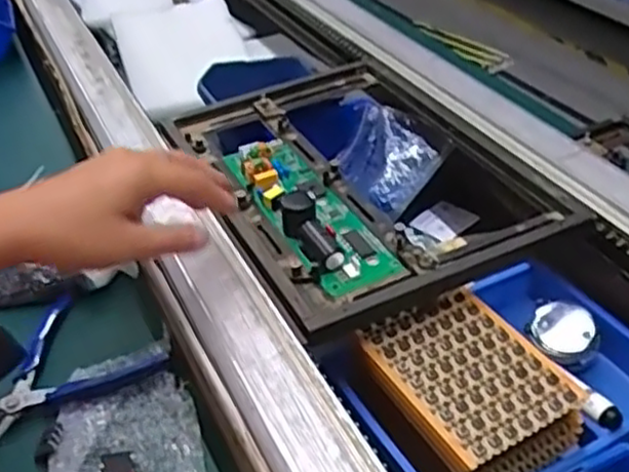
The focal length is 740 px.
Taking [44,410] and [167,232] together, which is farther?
[44,410]

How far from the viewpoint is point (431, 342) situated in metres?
0.47

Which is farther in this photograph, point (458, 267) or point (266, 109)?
point (266, 109)

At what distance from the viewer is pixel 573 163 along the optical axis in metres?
0.56

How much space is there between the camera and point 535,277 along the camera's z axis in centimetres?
58.4

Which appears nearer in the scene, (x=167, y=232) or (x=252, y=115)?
(x=167, y=232)

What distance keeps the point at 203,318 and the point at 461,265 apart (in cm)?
16.7

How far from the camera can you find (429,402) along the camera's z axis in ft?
1.43

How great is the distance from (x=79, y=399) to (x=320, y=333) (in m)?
0.17

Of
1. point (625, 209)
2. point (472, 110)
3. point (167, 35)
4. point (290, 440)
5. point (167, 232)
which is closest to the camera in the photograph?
point (290, 440)

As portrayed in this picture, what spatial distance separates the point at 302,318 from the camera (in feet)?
1.46

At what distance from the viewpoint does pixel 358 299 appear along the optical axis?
0.47m

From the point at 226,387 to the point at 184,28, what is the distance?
2.625 ft

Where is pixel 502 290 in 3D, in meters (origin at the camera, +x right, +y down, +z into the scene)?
(0.146, 0.043, 0.585)

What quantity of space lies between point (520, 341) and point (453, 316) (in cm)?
4.5

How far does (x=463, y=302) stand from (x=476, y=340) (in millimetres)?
33

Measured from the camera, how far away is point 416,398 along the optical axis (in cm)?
44.2

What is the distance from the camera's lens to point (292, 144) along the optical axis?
627mm

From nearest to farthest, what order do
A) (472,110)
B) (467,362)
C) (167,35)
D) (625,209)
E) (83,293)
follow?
(467,362) → (625,209) → (83,293) → (472,110) → (167,35)

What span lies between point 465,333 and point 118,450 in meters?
0.23

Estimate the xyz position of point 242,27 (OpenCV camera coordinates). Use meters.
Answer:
(-0.104, -0.302, 1.065)

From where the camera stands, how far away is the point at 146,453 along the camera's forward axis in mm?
447

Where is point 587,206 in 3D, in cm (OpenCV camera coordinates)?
(18.9, -2.0, 52.2)
